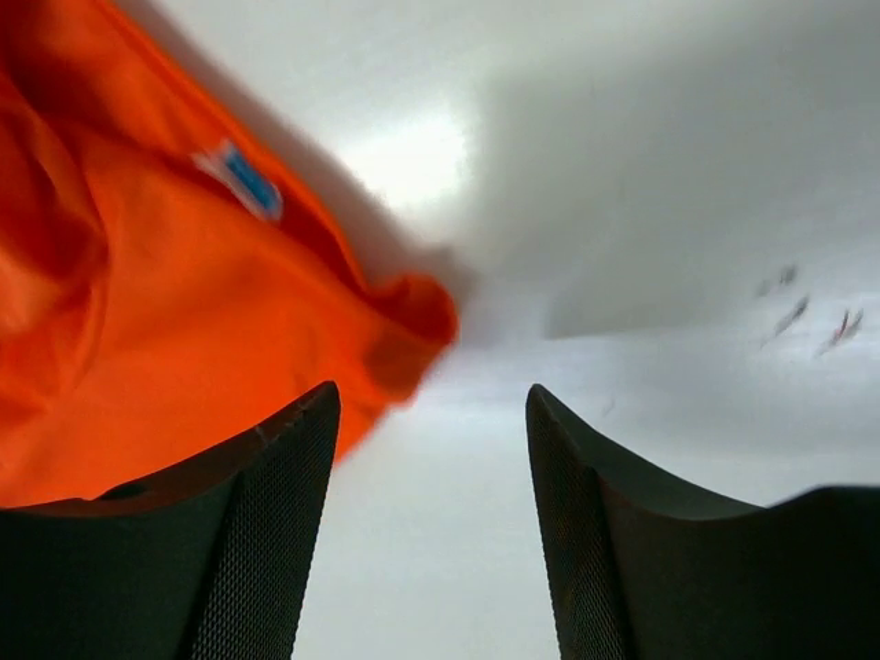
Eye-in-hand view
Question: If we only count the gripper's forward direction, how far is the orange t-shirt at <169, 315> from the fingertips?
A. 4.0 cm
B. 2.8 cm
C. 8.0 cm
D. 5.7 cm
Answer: A.

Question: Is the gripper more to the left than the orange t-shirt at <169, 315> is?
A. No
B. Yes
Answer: A.

